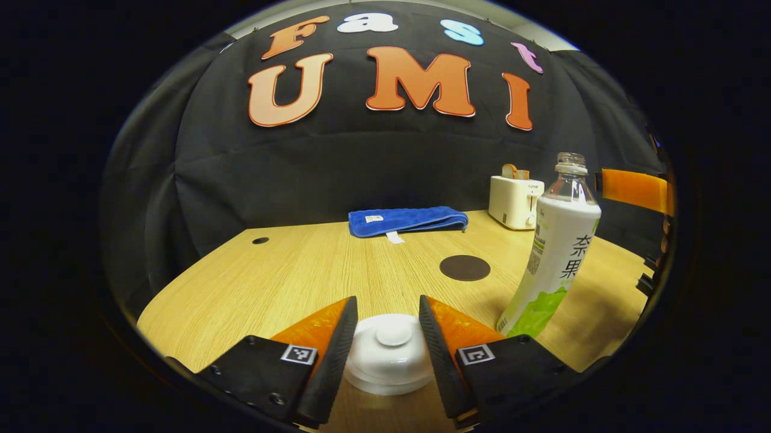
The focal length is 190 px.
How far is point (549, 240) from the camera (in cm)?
10.7
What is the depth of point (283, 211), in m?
0.610
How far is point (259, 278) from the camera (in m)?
0.311
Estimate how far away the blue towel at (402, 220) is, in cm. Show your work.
Real span ≈ 35.8 cm
Endpoints: (349, 224), (467, 216)
Span in the image = √((467 − 349)² + (224 − 216)²) = 118 px
Distance from the camera = focal length × real span ÷ span in the image = 190 × 35.8 ÷ 118 = 57.6 cm
